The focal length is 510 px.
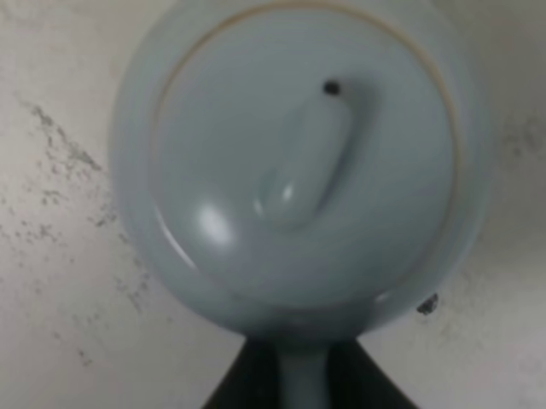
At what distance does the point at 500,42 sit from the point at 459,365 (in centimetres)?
10.9

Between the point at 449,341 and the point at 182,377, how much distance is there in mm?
96

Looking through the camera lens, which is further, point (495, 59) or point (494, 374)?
point (494, 374)

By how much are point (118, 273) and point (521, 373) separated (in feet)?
0.48

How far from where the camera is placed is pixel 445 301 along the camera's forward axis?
0.18 meters

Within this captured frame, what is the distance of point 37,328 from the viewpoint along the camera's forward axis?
184 mm

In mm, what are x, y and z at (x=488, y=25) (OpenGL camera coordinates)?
(63, 53, -152)

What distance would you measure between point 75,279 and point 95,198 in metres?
0.03

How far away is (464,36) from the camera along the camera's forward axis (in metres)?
0.15

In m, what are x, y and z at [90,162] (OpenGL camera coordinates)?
(-0.058, 0.015, -0.166)

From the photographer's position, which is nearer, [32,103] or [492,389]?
[32,103]

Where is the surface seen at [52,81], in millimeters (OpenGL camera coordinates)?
(-67, 39, -159)

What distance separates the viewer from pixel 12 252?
17.6 cm

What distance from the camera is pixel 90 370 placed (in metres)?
0.19

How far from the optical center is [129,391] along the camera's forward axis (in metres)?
0.19

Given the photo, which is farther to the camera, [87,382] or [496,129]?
[87,382]

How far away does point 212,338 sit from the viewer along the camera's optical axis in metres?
0.18

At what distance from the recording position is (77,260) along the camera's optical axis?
0.18m

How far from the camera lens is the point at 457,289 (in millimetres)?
175

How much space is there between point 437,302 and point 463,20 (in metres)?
0.09
